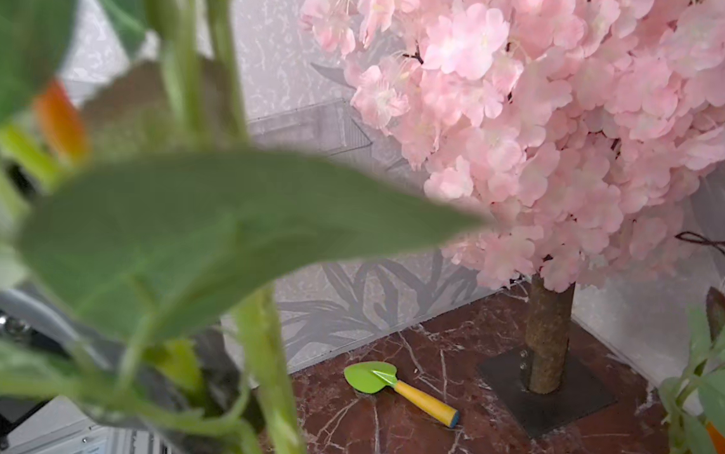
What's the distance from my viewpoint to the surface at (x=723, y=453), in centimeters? 20.6
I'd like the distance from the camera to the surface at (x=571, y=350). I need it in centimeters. 69.4
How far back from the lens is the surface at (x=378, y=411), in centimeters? 64.7
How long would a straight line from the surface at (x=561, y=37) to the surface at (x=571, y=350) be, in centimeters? 50.2
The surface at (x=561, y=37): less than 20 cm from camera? Nope
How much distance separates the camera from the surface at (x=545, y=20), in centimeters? 35.8
